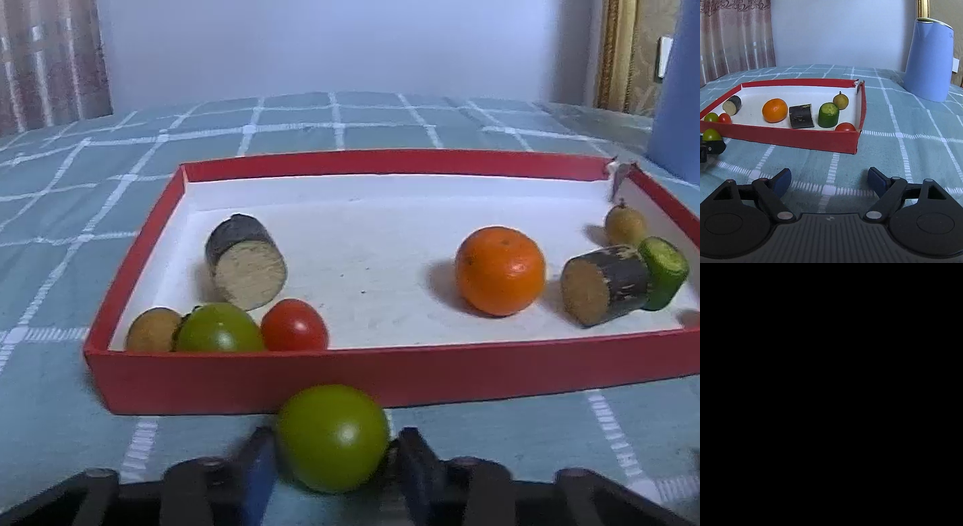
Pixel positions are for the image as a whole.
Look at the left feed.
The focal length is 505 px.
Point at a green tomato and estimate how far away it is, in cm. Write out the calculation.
Position in the image: (333, 449)
Edges: (320, 385), (348, 491)
Span in the image = sqrt((348 - 320)^2 + (491 - 385)^2) = 110 px
Real span ≈ 3.3 cm
Depth = focal length * real span / span in the image = 505 * 3.3 / 110 = 15.2 cm
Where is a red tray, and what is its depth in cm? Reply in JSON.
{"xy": [421, 370], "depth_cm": 17.0}
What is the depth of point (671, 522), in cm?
6.7
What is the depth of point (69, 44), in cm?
102.6
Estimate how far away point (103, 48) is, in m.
1.07
